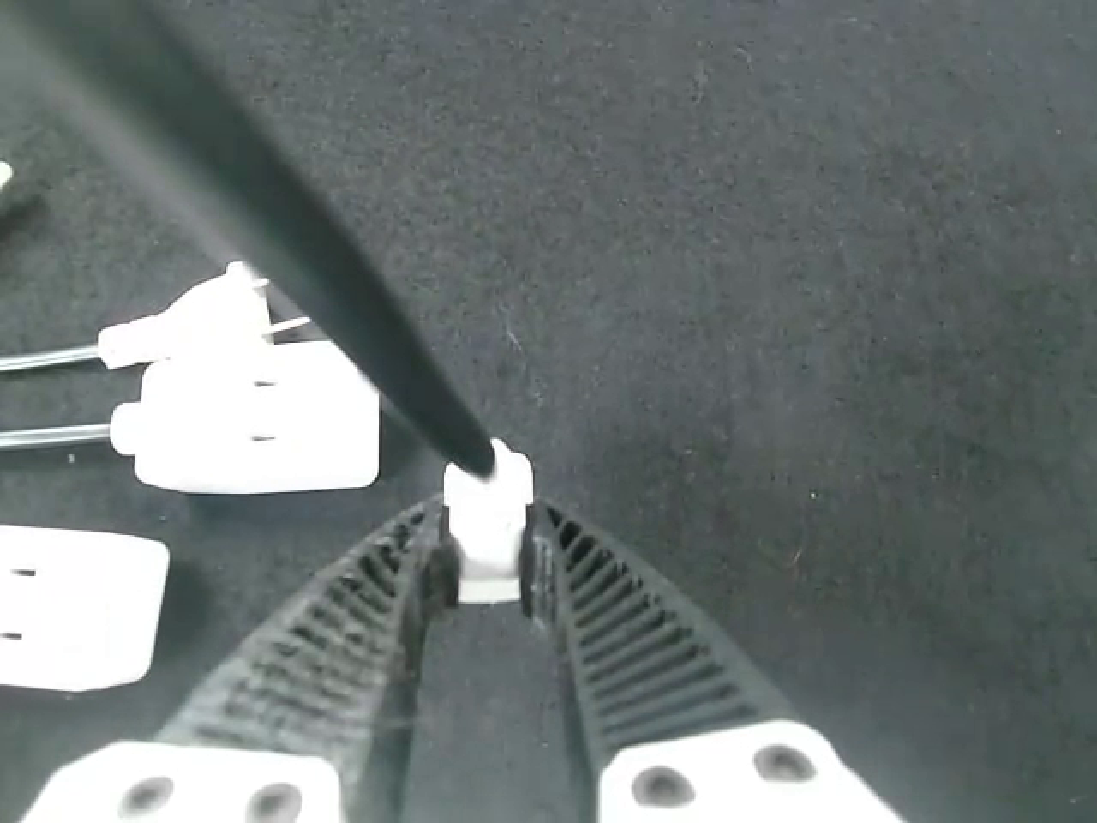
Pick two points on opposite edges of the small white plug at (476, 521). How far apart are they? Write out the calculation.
Actual size ≈ 1.2 cm
Endpoints: (449, 521), (527, 521)
Size in pixels = 527 - 449 = 78 px
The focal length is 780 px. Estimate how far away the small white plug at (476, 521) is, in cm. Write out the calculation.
Distance = focal length · actual size / size in pixels = 780 · 1.2 / 78 = 12.0 cm
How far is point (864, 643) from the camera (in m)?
0.176
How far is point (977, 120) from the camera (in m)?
0.211
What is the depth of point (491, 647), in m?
0.173
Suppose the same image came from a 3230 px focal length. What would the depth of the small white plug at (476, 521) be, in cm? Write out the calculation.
Distance = focal length · actual size / size in pixels = 3230 · 1.2 / 78 = 49.7 cm
